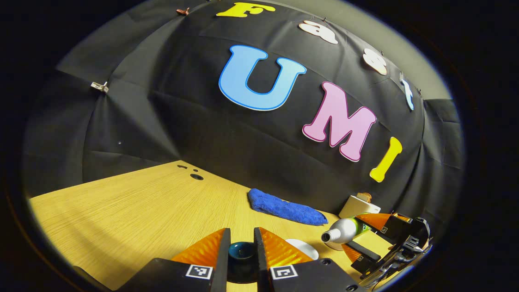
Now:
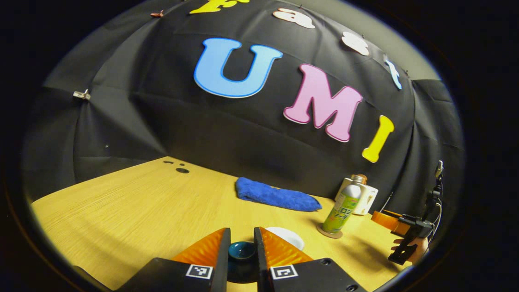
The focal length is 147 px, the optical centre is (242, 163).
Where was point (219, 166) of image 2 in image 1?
[233, 175]
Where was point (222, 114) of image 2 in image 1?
[243, 125]
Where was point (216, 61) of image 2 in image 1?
[242, 70]
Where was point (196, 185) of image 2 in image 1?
[211, 193]
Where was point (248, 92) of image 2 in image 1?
[270, 105]
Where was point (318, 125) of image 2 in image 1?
[332, 144]
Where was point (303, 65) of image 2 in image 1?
[325, 83]
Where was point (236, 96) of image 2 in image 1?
[259, 108]
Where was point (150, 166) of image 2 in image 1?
[164, 169]
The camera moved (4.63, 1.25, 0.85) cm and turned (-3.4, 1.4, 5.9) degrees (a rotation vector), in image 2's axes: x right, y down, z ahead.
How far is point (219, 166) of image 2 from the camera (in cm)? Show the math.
Same point in image 1: (233, 175)
Lens distortion: small
Without the rotation = (233, 175) rotated by (3.4, -1.4, -5.9) degrees = (230, 167)
Disparity in x = 230 - 219 = 11 px
Pixels from centre = 230 - 242 = -12 px
Depth = (focal length * move right - pixels from centre * move ahead) / disparity = (147 * 4.63 - (-12) * 0.85) / 11 = (680.61 - (-10.2)) / 11 = 690.81 / 11 = 62.8 cm
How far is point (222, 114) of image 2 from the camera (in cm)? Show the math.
Same point in image 1: (243, 125)
Lens distortion: too large to triangulate
Estimated depth ≈ 54.9 cm
